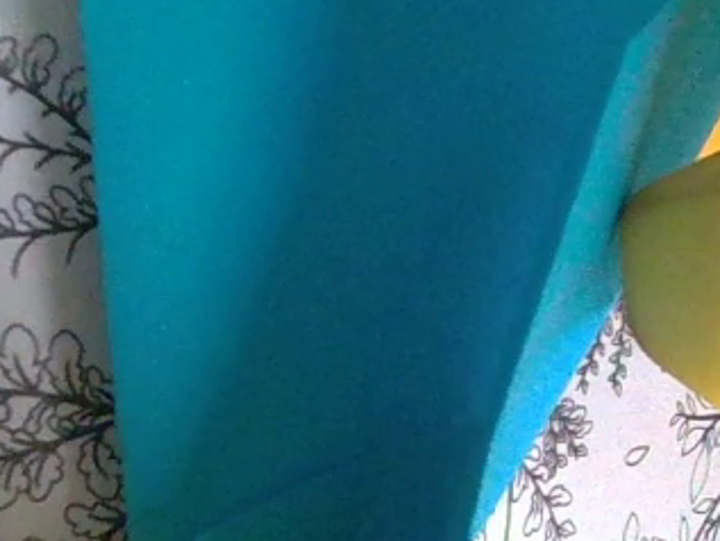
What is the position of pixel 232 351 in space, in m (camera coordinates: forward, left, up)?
(0.076, 0.011, -0.007)

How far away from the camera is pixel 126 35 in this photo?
73 millimetres

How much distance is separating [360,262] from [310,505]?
0.86 inches

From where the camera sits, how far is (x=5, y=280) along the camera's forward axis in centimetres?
7.1

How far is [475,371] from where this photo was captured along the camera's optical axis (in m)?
0.077

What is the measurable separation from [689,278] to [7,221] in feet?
0.181

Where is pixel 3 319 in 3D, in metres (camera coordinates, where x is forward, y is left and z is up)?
(0.071, 0.028, -0.004)

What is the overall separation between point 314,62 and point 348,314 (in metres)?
0.022

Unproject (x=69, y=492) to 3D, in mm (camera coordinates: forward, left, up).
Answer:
(73, 24, -18)

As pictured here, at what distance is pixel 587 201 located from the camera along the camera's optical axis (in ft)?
0.248

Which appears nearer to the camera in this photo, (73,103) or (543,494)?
(73,103)

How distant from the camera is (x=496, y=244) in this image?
3.02 inches

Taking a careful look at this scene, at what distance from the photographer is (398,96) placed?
0.080 metres

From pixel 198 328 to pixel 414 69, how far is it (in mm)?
30

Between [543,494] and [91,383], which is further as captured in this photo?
[543,494]

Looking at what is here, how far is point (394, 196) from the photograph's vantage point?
7.9 cm

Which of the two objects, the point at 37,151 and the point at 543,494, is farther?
the point at 543,494

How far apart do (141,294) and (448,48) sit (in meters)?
0.034

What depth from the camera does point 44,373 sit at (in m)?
0.072

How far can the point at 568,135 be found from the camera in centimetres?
7.5
